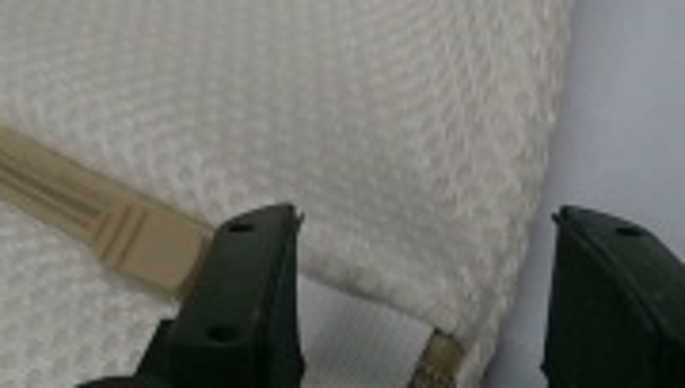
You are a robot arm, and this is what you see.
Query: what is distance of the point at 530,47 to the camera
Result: 12.6 cm
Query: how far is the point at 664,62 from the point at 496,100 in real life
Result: 3.6 cm
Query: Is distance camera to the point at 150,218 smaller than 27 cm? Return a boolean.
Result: true
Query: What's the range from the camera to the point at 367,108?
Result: 13.3 cm
